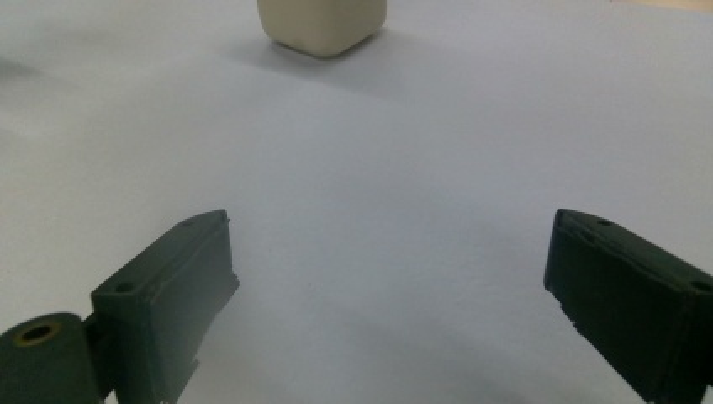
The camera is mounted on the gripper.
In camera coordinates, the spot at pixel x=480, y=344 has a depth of 12.9 centimetres.
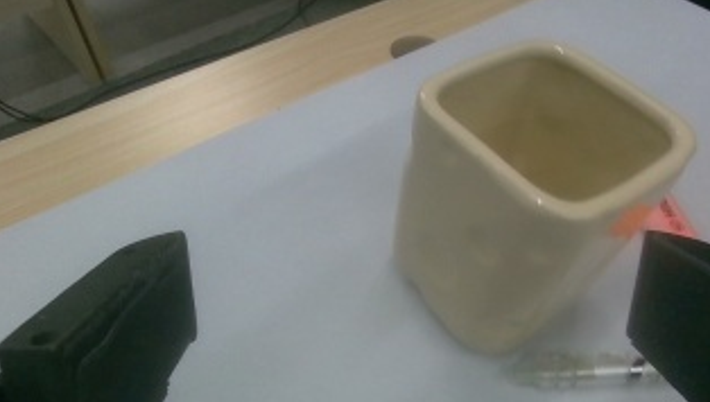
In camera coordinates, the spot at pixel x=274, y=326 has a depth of 23.3 centimetres.
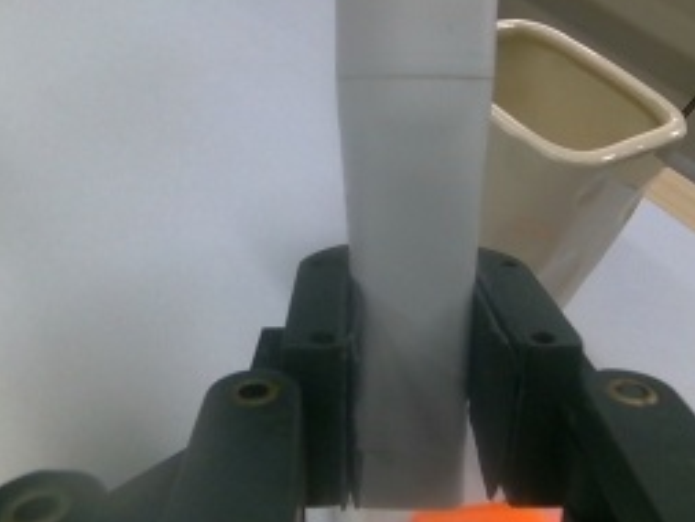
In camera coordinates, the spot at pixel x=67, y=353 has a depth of 21.2 centimetres.
